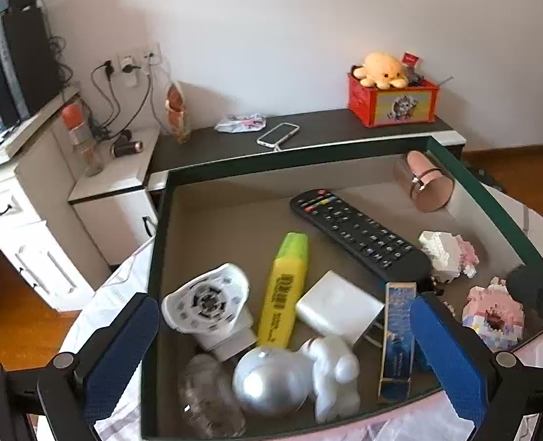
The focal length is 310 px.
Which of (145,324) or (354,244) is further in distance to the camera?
(354,244)

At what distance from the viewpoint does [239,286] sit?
0.186 metres

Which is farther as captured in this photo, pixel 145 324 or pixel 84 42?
pixel 84 42

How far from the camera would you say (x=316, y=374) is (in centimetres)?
14.1

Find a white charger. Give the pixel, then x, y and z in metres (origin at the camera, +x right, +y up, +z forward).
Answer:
(338,315), at (0.043, -0.062, 0.190)

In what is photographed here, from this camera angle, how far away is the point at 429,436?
0.139 m

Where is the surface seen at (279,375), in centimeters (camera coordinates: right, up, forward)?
(0.4, -8.2, 14.8)

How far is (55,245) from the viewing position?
0.789 m

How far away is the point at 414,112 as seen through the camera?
1052 mm

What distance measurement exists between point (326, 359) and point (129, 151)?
41.58 inches

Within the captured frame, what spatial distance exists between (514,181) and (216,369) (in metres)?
1.935

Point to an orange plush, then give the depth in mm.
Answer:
[382, 69], 946 mm

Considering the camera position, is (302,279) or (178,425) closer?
(178,425)

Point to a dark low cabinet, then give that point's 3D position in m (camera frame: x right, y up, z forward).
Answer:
(338, 126), at (0.254, 0.357, 1.100)

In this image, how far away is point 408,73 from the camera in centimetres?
107.5

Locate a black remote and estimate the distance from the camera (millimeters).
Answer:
[358,236], 241 millimeters

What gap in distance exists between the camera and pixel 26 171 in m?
0.649

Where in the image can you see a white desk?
(16, 198)

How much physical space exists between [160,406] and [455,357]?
5.66 inches

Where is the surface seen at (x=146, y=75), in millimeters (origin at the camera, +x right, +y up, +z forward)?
(-477, 543, 993)

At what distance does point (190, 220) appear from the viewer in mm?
293

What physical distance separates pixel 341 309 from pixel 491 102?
1758mm

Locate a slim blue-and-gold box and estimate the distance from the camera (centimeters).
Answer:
(397, 342), 16.6 centimeters
